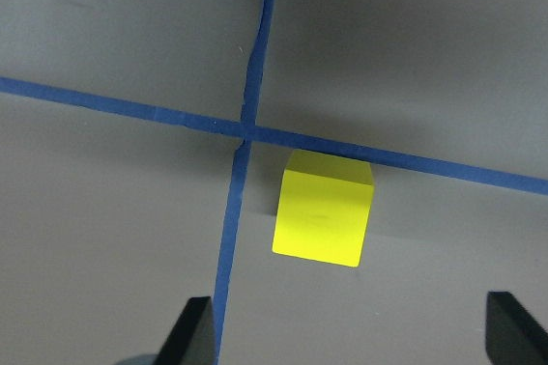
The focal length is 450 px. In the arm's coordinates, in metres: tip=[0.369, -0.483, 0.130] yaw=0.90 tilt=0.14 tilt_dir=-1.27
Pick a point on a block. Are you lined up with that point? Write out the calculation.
Block: at (323, 212)
Going straight down, the gripper lands at: (346, 218)
Gap right in the image ≈ -0.013 m
Gap up in the image ≈ 0.004 m
Image right, in the arm's axes = (cos(yaw), sin(yaw)) = (cos(0.90), sin(0.90)) = (0.622, 0.783)
Image up, in the arm's axes = (-sin(yaw), cos(yaw)) = (-0.783, 0.622)
Move = gap right × image right + gap up × image up = -0.013 × (0.622, 0.783) + 0.004 × (-0.783, 0.622) = (-0.011, -0.008) m
Target = tip + move = (0.369, -0.483) + (-0.011, -0.008) = (0.358, -0.491) m
Length of the move = √((-0.011)² + (-0.008)²) = 0.014 m
Lined up (within 0.02 m)? 0.014 < 0.02, so yes
